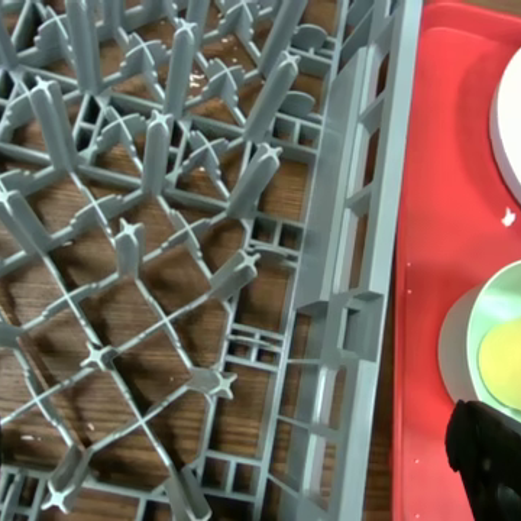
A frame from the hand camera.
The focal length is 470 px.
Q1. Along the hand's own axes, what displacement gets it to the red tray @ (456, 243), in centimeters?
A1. Right: 16.1 centimeters, down: 6.1 centimeters, forward: 23.1 centimeters.

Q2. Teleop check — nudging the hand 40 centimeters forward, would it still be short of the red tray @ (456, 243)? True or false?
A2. False.

